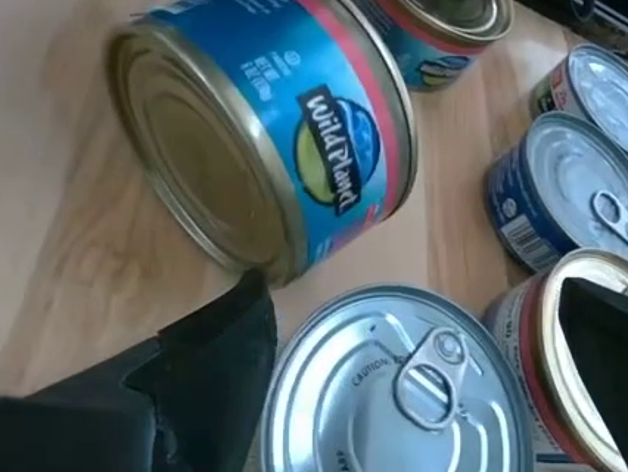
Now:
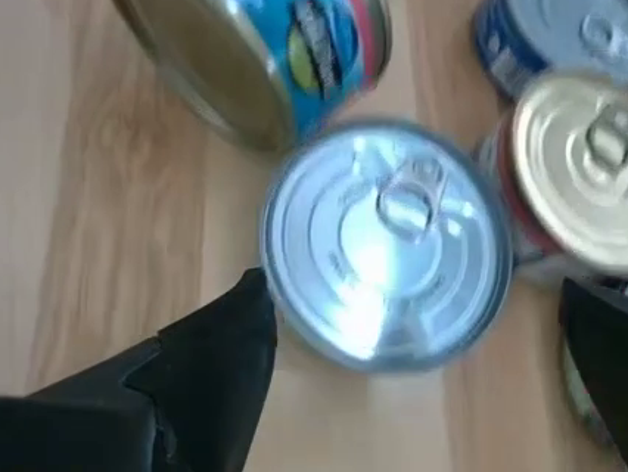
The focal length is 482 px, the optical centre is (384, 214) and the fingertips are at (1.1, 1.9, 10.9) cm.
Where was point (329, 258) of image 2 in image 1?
[336, 457]
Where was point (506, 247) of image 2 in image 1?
[528, 447]
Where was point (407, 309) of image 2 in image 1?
out of view
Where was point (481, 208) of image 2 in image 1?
[503, 398]
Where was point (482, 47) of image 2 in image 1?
[496, 207]
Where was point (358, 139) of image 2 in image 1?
[377, 307]
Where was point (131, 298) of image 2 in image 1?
out of view
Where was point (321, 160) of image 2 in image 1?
[337, 328]
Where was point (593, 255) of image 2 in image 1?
[621, 467]
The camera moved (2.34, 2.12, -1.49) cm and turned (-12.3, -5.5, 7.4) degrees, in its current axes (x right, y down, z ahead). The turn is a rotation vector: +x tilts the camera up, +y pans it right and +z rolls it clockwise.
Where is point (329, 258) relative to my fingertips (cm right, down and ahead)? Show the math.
Match in image 1: (336, 457)
Lens distortion: small
Without the rotation = (336, 457) rotated by (12.3, 5.5, -7.4) degrees = (407, 339)
Shift in y = 339 − 258 = 81 px
Pixels from centre = 339 − 214 = 125 px
Depth = (focal length × move down − pixels from centre × move ahead) / shift = (482 × 2.12 − 125 × (-1.49)) / 81 = (1021.84 − (-186.25)) / 81 = 1208.09 / 81 = 14.9 cm
Right of the camera = (x − centre x) × depth / focal length = (329 − 384) × 14.9 / 482 = -1.7 cm
Down from the camera = (y − centre y) × depth / focal length = (258 − 214) × 14.9 / 482 = 1.4 cm
Offset = (right, down, depth) − fingertips = (-1.7, 1.4, 14.9) − (1.1, 1.9, 10.9) = (-2.8, -0.5, 4.0) cm
Would closing now pinch that exact spot? no
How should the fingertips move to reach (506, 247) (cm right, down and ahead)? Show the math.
Match in image 1: (528, 447)
Lens distortion: small
Without the rotation = (528, 447) rotated by (12.3, 5.5, -7.4) degrees = (589, 314)
Shift in x = 589 − 506 = 83 px
Pixels from centre = 589 − 384 = 205 px
Depth = (focal length × move right − pixels from centre × move ahead) / shift = (482 × 2.34 − 205 × (-1.49)) / 83 = (1127.88 − (-305.45)) / 83 = 1433.33 / 83 = 17.3 cm
Right of the camera = (x − centre x) × depth / focal length = (506 − 384) × 17.3 / 482 = 4.4 cm
Down from the camera = (y − centre y) × depth / focal length = (247 − 214) × 17.3 / 482 = 1.2 cm
Offset = (right, down, depth) − fingertips = (4.4, 1.2, 17.3) − (1.1, 1.9, 10.9) = (3.3, -0.7, 6.4) cm
Would closing now pinch that exact spot? no
